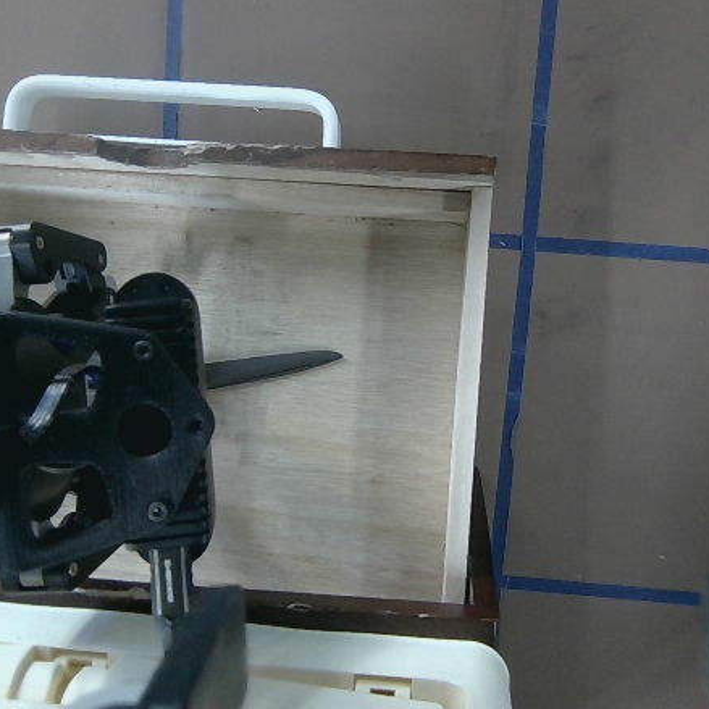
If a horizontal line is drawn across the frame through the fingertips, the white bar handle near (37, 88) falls above it.
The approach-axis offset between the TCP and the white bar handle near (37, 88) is 22.5 cm.
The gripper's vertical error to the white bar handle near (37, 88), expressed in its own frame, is 15.4 cm up.
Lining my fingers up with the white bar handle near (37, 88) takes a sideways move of 19.8 cm to the left.
